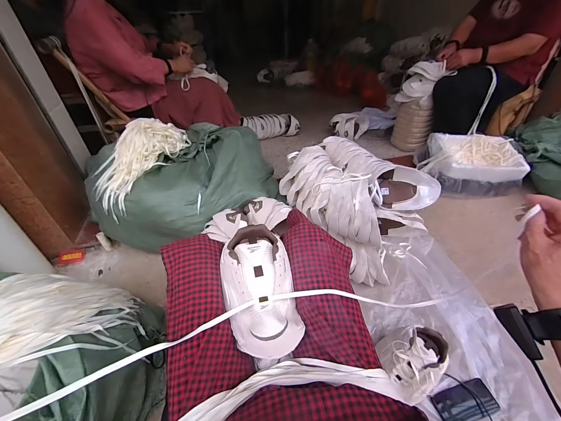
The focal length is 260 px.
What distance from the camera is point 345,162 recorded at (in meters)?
0.973

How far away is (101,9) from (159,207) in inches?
33.77

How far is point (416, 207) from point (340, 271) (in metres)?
0.614

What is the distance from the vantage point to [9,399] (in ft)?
1.350

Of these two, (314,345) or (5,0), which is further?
(5,0)

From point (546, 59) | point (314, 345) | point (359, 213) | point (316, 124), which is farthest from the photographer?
point (316, 124)

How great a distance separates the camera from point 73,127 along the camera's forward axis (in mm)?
1177

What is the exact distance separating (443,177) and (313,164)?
0.627 meters

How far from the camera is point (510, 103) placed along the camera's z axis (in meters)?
1.211

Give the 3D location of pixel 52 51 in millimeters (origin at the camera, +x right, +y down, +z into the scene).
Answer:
(-921, -640, 1041)

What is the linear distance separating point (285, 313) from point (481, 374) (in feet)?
2.168

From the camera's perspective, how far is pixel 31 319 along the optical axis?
0.497 metres

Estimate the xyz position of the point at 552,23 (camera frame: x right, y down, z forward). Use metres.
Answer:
(1.113, -0.766, 1.055)

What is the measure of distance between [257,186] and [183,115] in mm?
616

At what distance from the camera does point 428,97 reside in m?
1.288

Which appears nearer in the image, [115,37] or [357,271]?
[357,271]

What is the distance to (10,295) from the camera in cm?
52.4

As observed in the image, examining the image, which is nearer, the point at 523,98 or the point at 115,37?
the point at 115,37

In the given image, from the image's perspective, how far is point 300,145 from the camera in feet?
5.177

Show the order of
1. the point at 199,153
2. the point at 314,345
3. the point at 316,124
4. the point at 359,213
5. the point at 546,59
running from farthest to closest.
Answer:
the point at 316,124
the point at 546,59
the point at 199,153
the point at 359,213
the point at 314,345

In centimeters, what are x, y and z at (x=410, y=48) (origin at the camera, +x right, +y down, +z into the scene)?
(98.6, -123.1, 195.8)

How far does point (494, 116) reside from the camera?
1.247 meters

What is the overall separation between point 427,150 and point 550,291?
1.062 m
